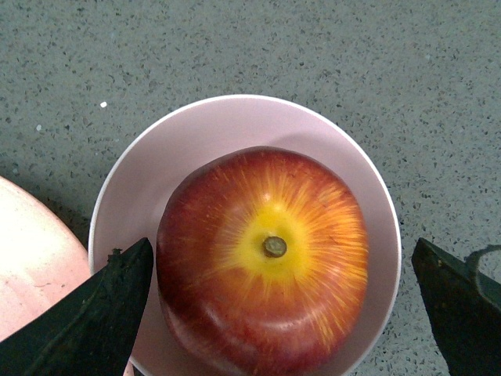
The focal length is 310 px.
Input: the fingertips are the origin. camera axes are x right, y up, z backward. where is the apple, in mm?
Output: (-7, 5, 12)
